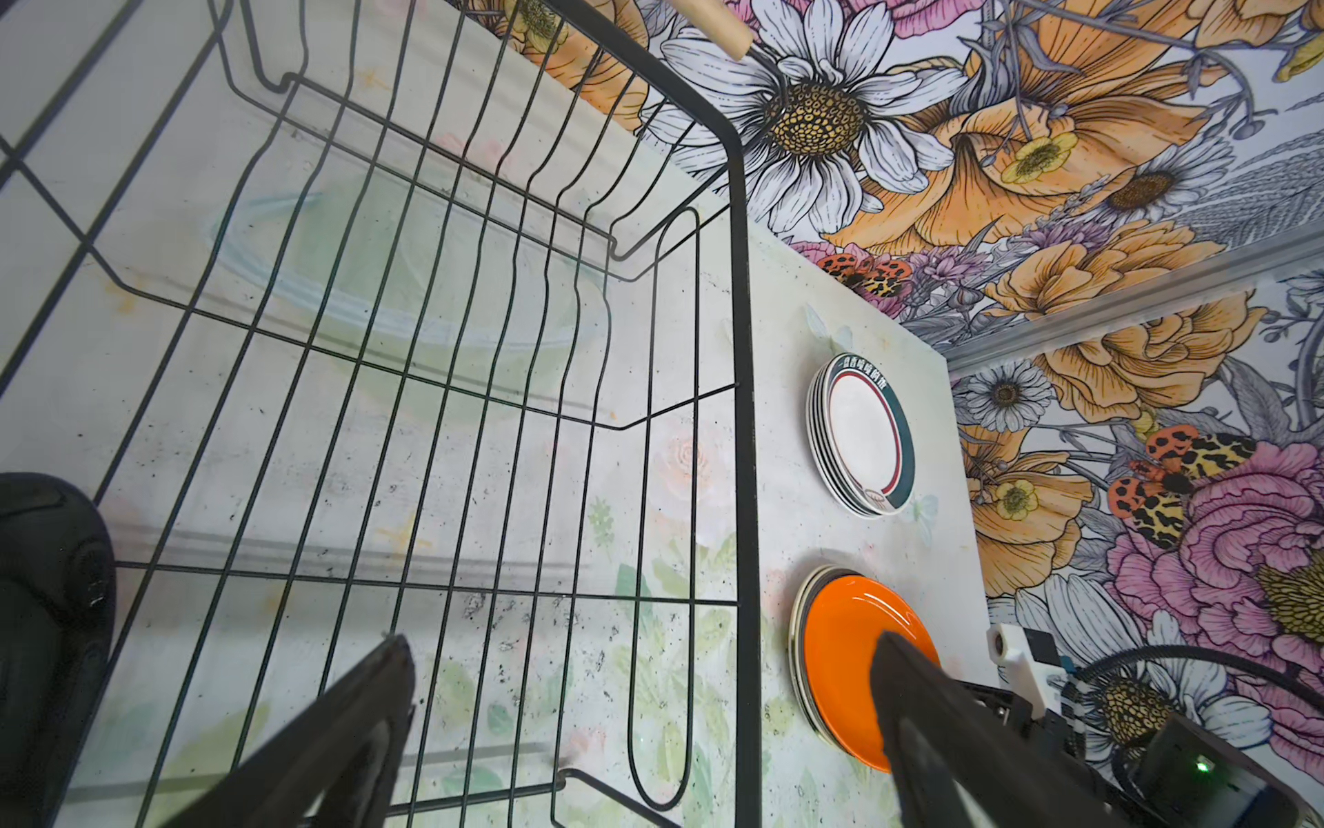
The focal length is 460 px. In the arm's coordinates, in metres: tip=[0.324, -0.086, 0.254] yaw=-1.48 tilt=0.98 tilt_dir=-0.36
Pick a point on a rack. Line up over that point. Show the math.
Rack: at (374, 317)
Spot straight below the gripper: (420, 624)
Offset right in the image: about -0.057 m
Offset up in the image: about 0.174 m
Image right, in the arm's axes = (cos(yaw), sin(yaw)) = (cos(-1.48), sin(-1.48)) = (0.091, -0.996)
Image up, in the arm's axes = (-sin(yaw), cos(yaw)) = (0.996, 0.091)
Move = offset right * image right + offset up * image up = -0.057 * (0.091, -0.996) + 0.174 * (0.996, 0.091) = (0.168, 0.073) m
Target = tip + move = (0.324, -0.086) + (0.168, 0.073) = (0.492, -0.013) m
Length of the move = sqrt(0.168^2 + 0.073^2) = 0.183 m
Lined up before moving (within 0.02 m)? 0.183 >= 0.02, so no
